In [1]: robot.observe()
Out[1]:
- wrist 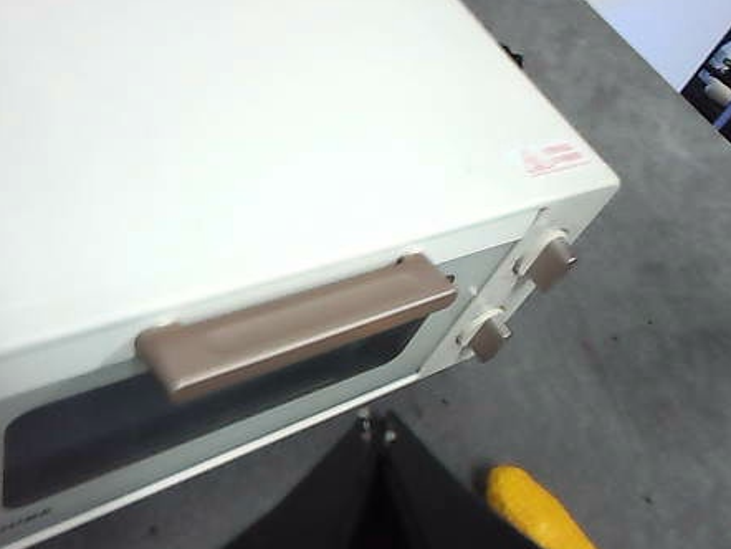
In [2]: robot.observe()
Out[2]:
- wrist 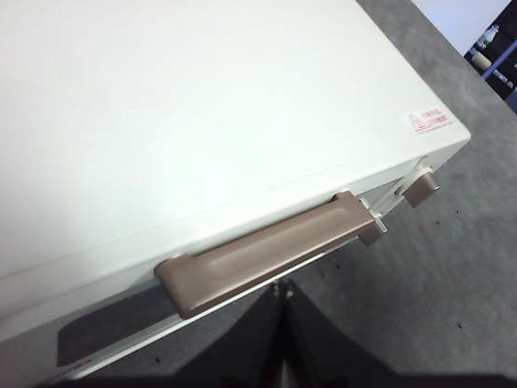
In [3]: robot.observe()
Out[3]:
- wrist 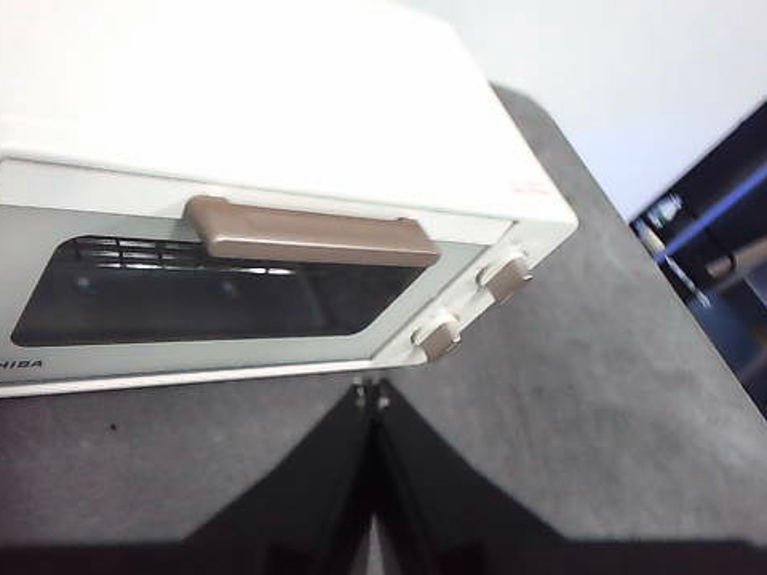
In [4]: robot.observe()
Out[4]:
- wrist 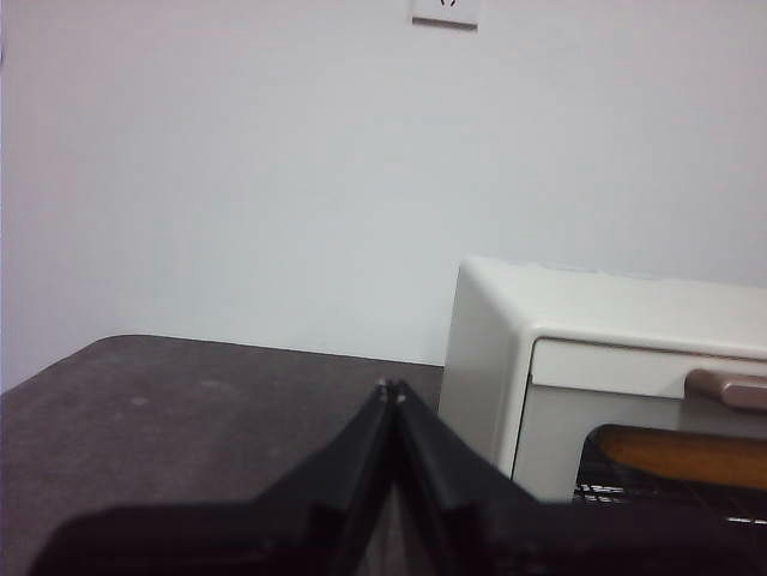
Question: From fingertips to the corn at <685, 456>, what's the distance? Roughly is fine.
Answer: 27 cm

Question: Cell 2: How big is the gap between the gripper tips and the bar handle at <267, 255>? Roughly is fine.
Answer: 10 cm

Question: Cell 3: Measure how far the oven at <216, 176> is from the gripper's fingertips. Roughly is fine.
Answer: 20 cm

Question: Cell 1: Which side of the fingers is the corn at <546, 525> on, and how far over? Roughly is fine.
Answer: right 10 cm

